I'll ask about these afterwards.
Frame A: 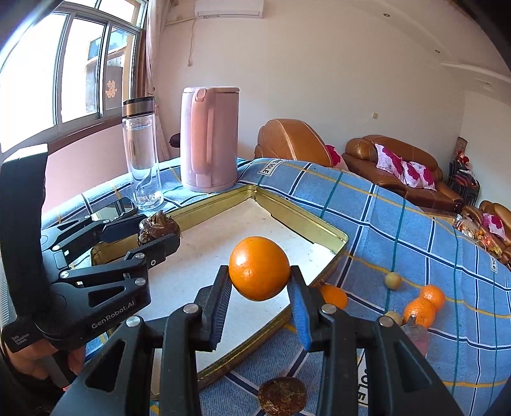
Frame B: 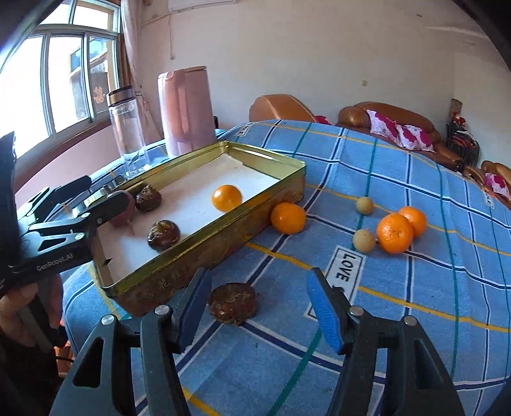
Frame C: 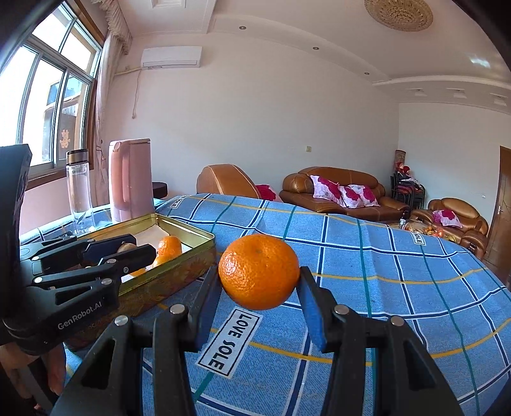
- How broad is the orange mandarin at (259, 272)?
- approx. 0.044 meters
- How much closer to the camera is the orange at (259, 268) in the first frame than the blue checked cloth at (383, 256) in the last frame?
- 0.218 meters
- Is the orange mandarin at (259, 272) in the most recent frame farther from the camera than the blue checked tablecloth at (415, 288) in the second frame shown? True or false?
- false
